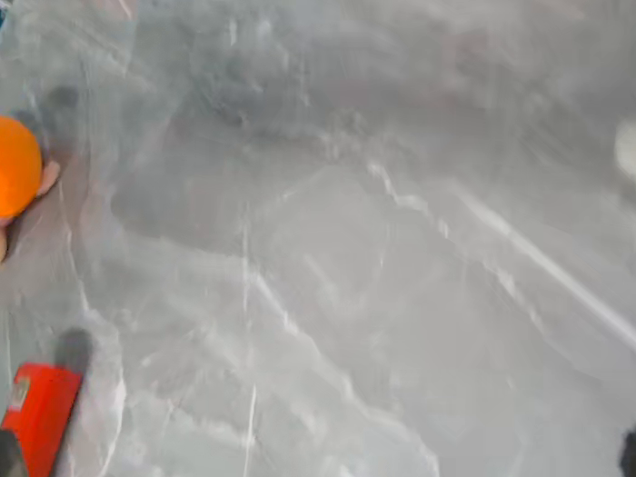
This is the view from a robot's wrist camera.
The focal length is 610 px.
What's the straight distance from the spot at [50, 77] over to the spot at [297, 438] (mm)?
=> ~407 millimeters
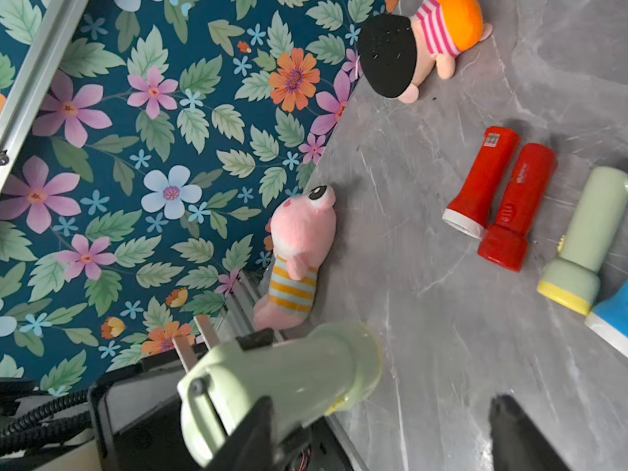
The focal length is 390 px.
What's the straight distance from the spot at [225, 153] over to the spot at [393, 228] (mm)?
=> ~319 millimeters
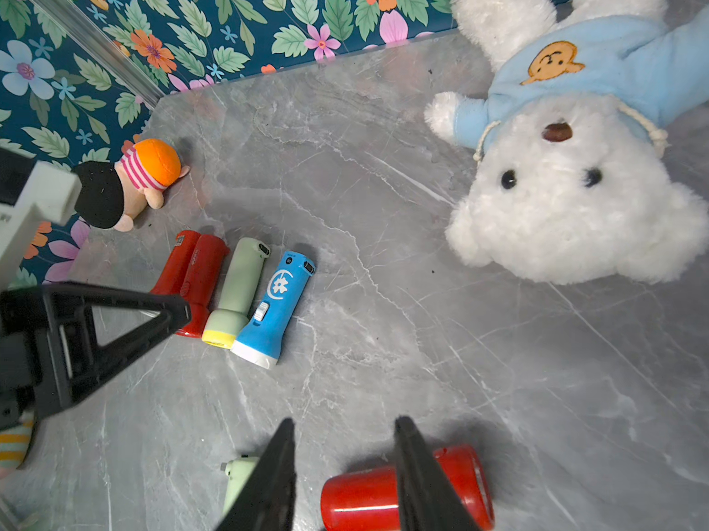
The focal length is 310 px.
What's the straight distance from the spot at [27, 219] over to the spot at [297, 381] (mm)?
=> ~240 millimeters
